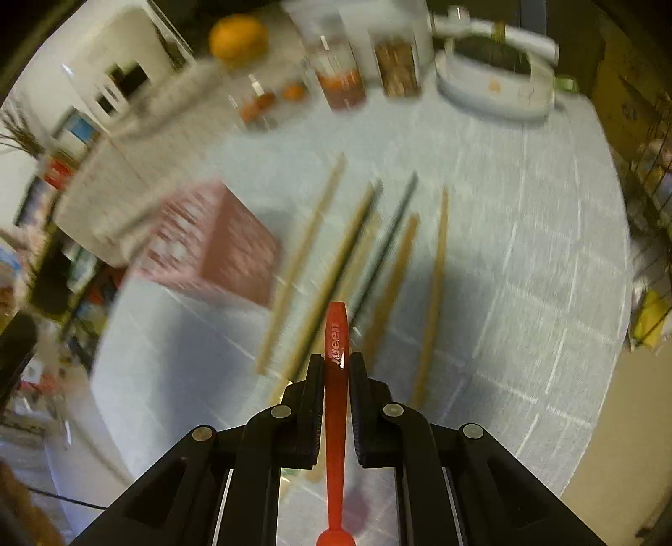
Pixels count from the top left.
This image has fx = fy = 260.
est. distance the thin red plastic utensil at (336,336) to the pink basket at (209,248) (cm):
9.0
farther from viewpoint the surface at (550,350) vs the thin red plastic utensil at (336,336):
surface at (550,350)
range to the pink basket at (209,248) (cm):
13.8
